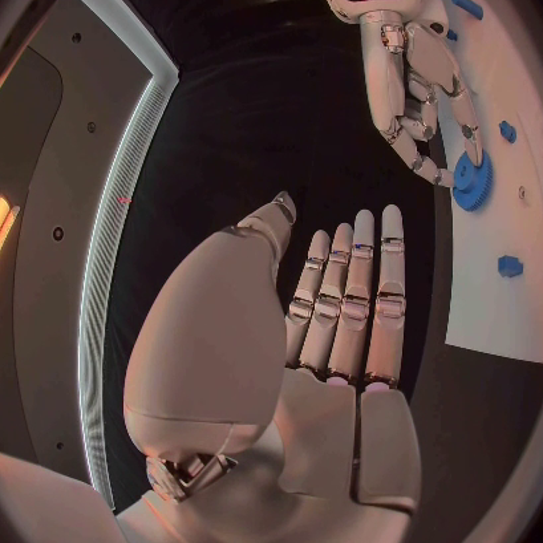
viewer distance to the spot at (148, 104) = 100.3 centimetres
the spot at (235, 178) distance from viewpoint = 74.1 centimetres
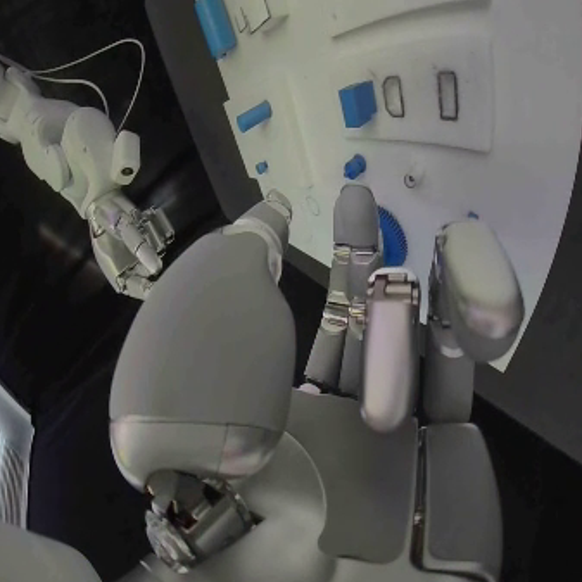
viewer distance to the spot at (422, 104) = 11.0 centimetres
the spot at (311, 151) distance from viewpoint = 22.4 centimetres
